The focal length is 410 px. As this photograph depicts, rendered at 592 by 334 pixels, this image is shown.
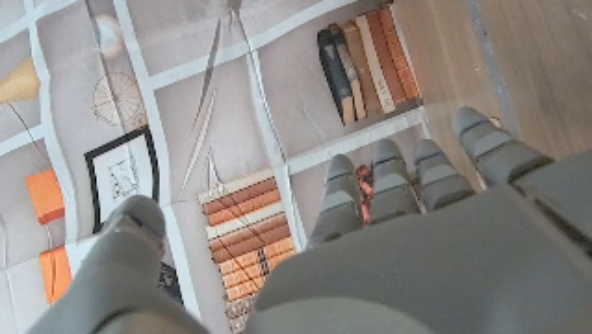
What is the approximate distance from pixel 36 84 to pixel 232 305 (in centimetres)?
39.5

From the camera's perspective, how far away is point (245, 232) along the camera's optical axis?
1.787ft

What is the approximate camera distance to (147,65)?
57.3 centimetres

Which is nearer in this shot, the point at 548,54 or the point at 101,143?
the point at 548,54

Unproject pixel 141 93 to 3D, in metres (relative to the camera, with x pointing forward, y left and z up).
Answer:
(0.576, 0.211, 0.096)

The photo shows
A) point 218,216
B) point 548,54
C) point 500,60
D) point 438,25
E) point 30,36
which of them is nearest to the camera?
point 548,54

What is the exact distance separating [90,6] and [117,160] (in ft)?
0.66

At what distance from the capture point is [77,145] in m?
0.59

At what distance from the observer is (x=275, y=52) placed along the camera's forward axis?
54.7 cm

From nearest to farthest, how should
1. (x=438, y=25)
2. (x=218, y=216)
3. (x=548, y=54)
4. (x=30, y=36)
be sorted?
(x=548, y=54)
(x=438, y=25)
(x=218, y=216)
(x=30, y=36)

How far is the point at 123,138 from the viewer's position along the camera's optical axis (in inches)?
22.98

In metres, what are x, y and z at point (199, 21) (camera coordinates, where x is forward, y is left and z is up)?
(0.567, 0.134, 0.189)

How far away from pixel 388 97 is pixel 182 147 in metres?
0.28

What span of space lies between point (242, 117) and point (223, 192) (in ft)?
0.30

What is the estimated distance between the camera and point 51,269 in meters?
0.59

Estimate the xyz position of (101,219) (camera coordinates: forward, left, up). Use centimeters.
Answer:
(58.1, 25.8, -6.0)

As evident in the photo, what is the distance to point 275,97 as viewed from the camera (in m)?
0.54

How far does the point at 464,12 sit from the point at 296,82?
0.29 metres

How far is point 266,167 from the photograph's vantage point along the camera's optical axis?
541mm

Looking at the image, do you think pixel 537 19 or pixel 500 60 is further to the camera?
pixel 500 60

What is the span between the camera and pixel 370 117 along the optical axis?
0.53m

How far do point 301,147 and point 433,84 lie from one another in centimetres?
18.7

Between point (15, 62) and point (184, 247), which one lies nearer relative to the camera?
point (184, 247)
